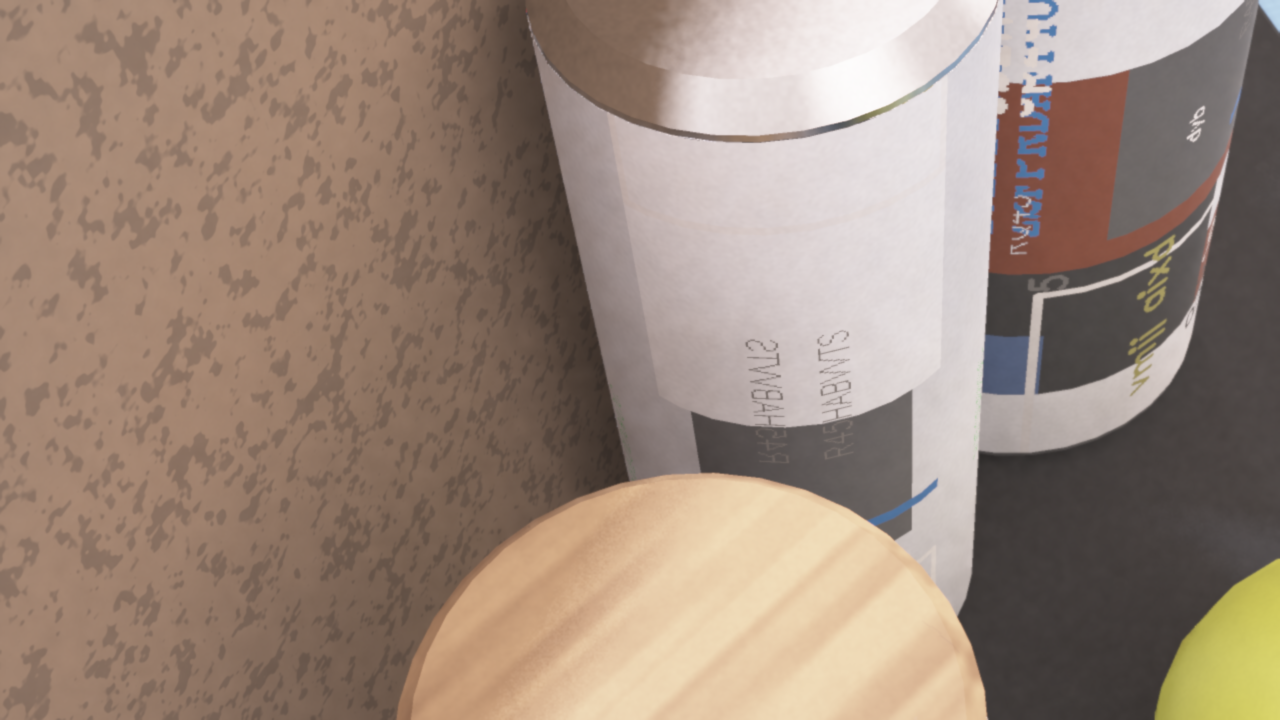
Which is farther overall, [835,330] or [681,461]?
[681,461]

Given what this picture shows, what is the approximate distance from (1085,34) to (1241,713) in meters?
0.088

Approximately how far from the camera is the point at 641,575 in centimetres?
17.9

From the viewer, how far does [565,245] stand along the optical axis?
9.78 inches

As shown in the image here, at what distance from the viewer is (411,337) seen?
216 mm

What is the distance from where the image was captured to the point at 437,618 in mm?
180

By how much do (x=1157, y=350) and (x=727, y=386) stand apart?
0.106 meters

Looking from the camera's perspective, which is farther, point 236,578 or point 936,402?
point 936,402

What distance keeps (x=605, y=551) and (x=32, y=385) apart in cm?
5.8

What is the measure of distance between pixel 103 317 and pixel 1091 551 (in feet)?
0.606

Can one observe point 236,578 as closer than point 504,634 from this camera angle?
No

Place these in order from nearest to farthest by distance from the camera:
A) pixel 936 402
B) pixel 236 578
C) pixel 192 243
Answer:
1. pixel 192 243
2. pixel 236 578
3. pixel 936 402

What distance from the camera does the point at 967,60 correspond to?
187 mm

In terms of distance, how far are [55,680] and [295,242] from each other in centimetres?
5.0

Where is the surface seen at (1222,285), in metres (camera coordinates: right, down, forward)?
(0.106, -0.014, 0.326)

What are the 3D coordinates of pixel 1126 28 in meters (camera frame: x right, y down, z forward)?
(0.062, -0.043, 0.229)

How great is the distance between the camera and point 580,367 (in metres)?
0.266

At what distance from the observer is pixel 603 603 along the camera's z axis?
0.177 meters

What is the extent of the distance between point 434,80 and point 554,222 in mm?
43

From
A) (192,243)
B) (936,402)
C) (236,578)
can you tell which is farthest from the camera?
(936,402)

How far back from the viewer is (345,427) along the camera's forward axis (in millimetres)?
208

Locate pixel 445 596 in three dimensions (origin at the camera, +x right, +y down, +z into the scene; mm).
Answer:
(-27, 33, 247)

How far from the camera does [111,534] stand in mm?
174
